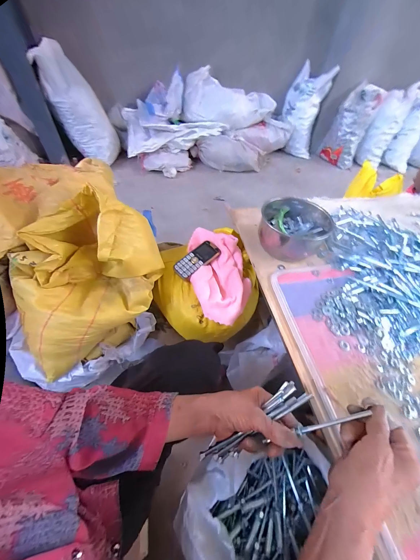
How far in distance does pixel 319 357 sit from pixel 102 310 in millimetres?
444

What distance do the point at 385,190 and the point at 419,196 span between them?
0.178 meters

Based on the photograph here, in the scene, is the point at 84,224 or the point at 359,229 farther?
the point at 359,229

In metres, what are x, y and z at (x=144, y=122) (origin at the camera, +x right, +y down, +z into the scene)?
(-0.493, -1.188, 1.666)

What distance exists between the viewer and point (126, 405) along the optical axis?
33.2 cm

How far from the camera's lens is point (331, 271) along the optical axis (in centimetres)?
52.5

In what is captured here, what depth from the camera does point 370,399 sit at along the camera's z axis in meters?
0.292

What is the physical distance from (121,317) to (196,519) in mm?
380

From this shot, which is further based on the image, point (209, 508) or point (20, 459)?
point (209, 508)

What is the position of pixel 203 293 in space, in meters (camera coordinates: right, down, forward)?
(-0.015, 0.031, 0.521)

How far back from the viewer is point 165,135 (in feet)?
5.429

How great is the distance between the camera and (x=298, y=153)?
2.122 metres

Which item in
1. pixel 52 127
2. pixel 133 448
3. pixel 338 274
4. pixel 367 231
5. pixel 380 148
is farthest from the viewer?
pixel 380 148

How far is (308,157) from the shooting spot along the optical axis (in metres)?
2.111

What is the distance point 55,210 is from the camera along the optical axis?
1.538 feet

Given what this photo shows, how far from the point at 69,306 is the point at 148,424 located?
0.302 metres

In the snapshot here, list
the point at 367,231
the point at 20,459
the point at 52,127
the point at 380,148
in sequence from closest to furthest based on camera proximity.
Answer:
1. the point at 20,459
2. the point at 367,231
3. the point at 52,127
4. the point at 380,148

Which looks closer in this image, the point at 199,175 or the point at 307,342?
the point at 307,342

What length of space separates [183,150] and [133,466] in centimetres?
193.0

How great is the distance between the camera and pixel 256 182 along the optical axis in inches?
72.61

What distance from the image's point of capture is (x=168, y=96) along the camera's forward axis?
5.325 ft

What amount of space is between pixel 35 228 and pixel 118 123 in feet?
5.174

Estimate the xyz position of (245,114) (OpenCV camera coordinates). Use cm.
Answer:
(30.0, -140.6, 187.7)
